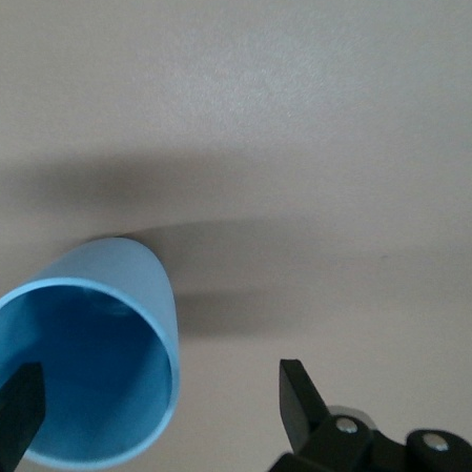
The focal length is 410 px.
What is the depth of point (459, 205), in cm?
23.1
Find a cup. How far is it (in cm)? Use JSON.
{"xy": [94, 316], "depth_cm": 23.9}
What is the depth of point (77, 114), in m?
0.223
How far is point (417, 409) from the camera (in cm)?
26.1
